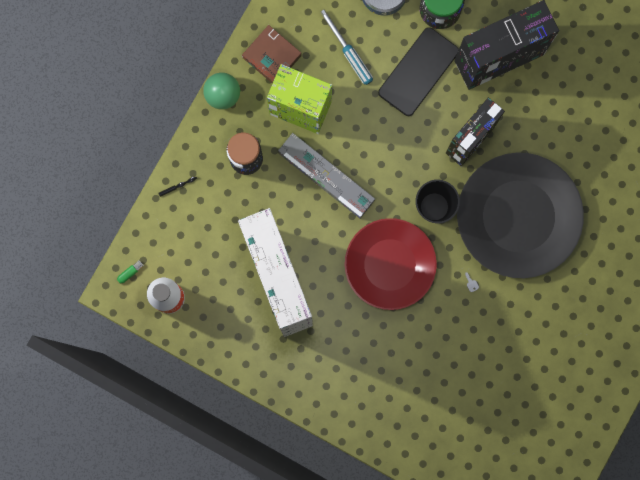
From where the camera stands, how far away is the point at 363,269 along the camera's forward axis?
9.705 ft

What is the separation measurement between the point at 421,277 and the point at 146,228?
50.4 cm

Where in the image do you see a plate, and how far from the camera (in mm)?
(520, 215), 2969 mm

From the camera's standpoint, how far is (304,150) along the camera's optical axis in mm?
2950

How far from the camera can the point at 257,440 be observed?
3.659m

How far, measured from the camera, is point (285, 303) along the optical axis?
2.645 meters

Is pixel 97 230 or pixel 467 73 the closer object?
pixel 467 73

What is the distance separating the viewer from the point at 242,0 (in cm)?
377.0

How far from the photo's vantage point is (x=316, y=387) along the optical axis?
9.651 feet

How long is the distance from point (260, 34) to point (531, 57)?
49.2 centimetres

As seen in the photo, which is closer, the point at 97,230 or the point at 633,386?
the point at 633,386

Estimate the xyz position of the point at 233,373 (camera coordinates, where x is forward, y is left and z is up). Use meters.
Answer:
(2.944, 0.155, -0.239)

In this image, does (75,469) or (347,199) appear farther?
(75,469)

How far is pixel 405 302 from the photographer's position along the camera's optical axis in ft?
9.636

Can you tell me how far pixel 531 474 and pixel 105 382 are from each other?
2.546ft

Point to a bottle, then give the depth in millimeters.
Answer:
[165,295], 2810 millimeters

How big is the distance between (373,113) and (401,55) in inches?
4.69

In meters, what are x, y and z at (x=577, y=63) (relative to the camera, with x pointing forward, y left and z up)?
(3.002, -0.471, 0.323)

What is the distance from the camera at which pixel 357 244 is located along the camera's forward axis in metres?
2.951
